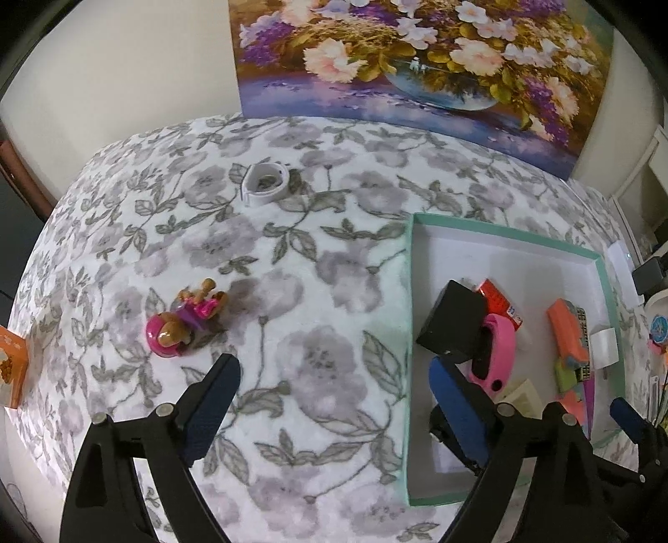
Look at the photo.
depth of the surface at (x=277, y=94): 305 mm.
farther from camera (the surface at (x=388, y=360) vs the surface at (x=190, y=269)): The surface at (x=190, y=269).
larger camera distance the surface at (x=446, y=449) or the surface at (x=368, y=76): The surface at (x=368, y=76).
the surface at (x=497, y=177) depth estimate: 278 mm.
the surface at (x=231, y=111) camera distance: 351 mm.
